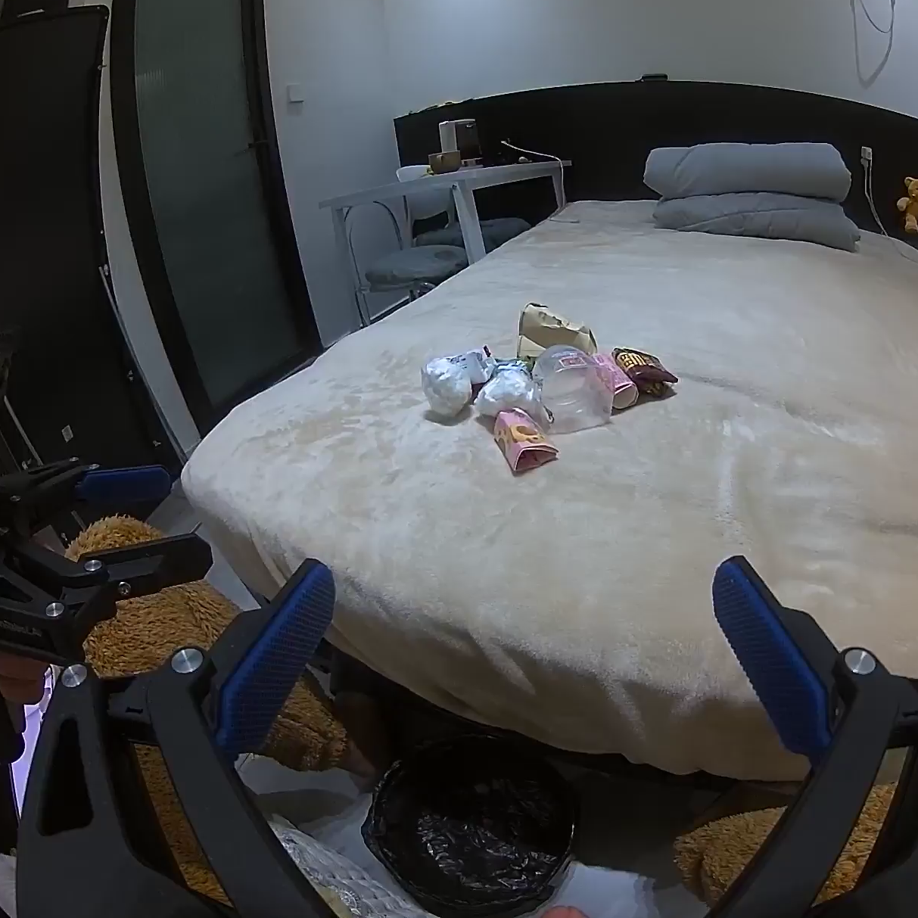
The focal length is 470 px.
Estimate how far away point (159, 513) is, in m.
1.167
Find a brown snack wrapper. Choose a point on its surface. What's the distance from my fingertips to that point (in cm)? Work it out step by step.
Where the fingertips would meet: at (522, 565), depth ≈ 12.9 cm
Brown snack wrapper: at (644, 370), depth ≈ 44.6 cm
Ahead = object depth - fingertip depth = 44.6 - 12.9 = 31.7 cm
Right of the fingertips ≈ 12.3 cm
Down from the fingertips ≈ -10.2 cm
Straight-line distance = √(ahead² + right² + down²) = √(31.7² + 12.3² + (-10.2)²) = 35.5 cm
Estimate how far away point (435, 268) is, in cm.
150.3
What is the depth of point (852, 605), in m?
0.240
